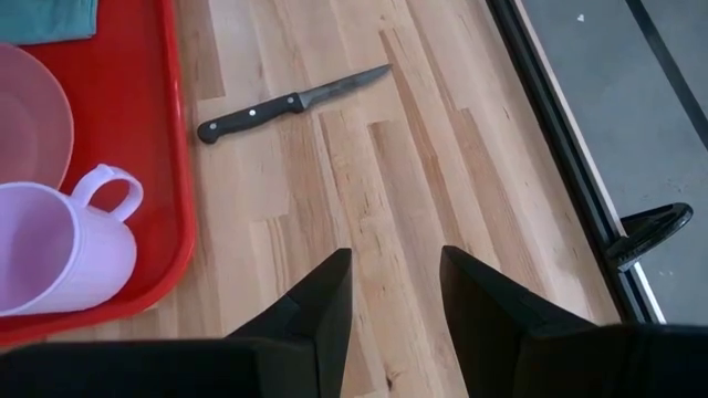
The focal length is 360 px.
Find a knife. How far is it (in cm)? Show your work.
Pixel: (293, 103)
Edges: (198, 136), (387, 72)
Apparent size = sqrt((387 - 198)^2 + (136 - 72)^2) = 200 px
Real size: about 20.5 cm
Distance = focal length * real size / apparent size = 360 * 20.5 / 200 = 36.9 cm
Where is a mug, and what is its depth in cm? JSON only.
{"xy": [42, 260], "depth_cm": 28.5}
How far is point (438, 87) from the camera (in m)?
0.392
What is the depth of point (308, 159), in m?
0.357
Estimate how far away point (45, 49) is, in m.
0.364
